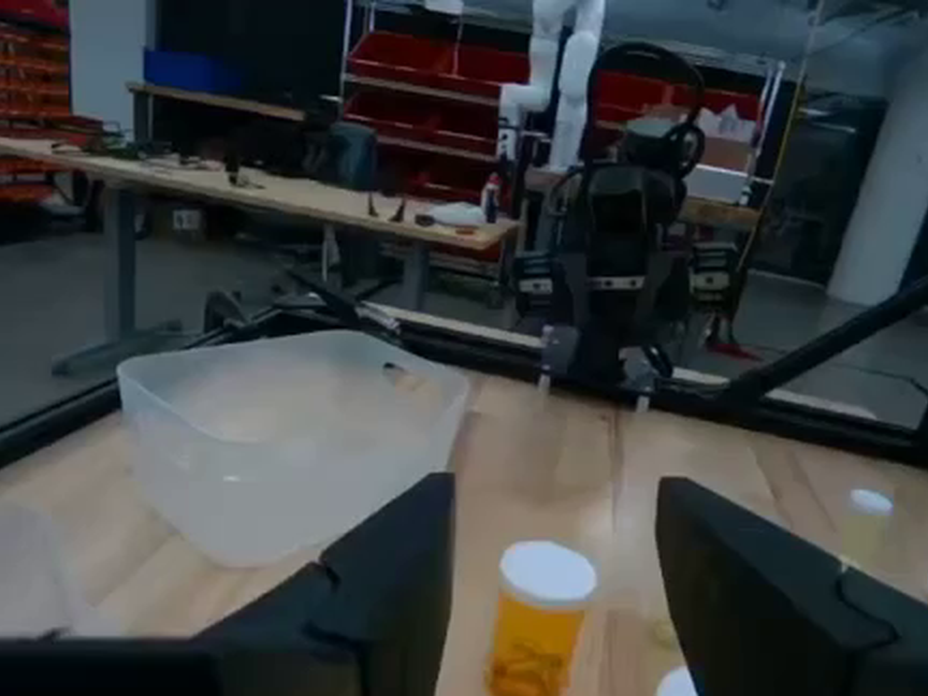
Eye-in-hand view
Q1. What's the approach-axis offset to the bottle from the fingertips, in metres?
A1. about 0.162 m

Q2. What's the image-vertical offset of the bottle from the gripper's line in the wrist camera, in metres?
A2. down 0.149 m

